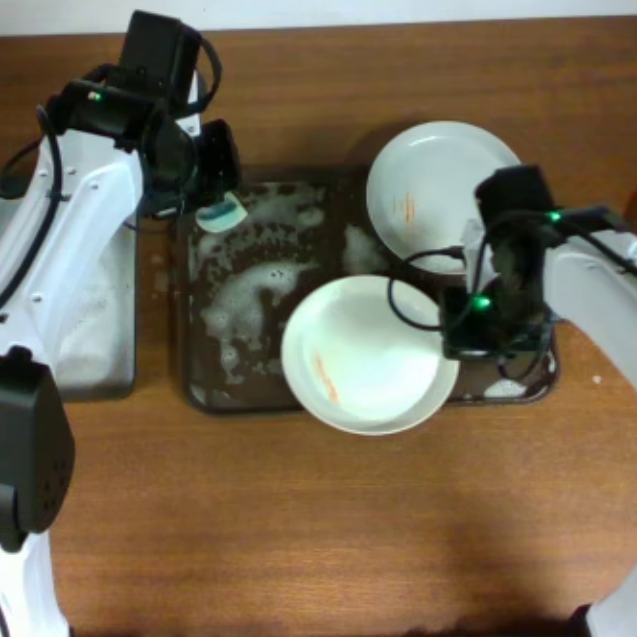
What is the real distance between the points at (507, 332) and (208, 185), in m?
0.297
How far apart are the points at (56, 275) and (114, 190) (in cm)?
8.2
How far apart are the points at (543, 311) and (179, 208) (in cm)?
33.0
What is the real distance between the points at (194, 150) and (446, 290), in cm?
26.8
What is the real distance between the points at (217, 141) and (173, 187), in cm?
6.6
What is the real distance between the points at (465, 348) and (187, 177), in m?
0.295
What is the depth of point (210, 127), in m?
0.776
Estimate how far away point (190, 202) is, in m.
0.784
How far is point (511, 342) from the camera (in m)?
0.804
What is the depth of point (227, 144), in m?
0.771
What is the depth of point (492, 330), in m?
0.794
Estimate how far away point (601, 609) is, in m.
0.666
